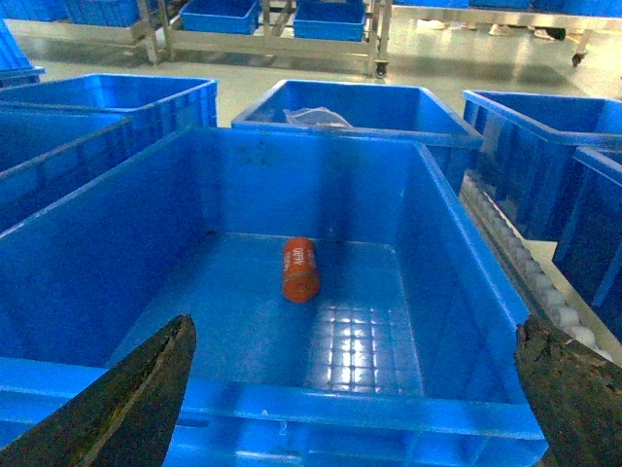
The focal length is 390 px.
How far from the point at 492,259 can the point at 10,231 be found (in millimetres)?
319

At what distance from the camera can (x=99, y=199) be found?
1.124ft

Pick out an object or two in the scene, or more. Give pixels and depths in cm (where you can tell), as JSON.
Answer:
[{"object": "orange caps", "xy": [299, 269], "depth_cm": 45.7}, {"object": "clear plastic bag", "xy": [316, 117]}]

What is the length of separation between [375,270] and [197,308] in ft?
0.756

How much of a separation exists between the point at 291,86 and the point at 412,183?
0.542 metres

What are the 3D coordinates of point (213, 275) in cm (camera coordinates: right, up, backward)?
(-13.4, -4.5, -50.1)

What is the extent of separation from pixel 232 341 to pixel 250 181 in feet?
0.777

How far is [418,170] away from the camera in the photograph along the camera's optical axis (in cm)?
46.7

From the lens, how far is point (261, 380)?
0.373 metres

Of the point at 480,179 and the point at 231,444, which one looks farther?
the point at 480,179

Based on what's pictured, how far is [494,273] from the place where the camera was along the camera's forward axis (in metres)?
0.242

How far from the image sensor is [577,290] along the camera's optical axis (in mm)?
519

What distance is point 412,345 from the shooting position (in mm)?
410

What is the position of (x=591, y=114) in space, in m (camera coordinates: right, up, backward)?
(0.629, 0.291, -0.887)

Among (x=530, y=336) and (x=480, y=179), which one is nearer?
(x=530, y=336)

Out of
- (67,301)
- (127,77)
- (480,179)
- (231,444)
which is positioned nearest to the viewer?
(231,444)

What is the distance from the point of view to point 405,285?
0.482 metres

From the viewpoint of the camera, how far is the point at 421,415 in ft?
0.485
